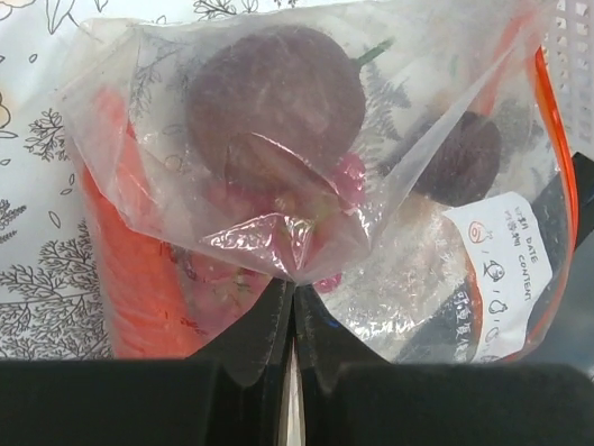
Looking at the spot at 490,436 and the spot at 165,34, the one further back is the spot at 165,34.
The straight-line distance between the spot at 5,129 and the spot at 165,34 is 63 millimeters.
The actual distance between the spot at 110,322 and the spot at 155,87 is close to 93 millimeters.
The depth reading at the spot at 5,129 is 146 millimeters.
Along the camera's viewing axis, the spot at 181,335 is 165 millimeters out.
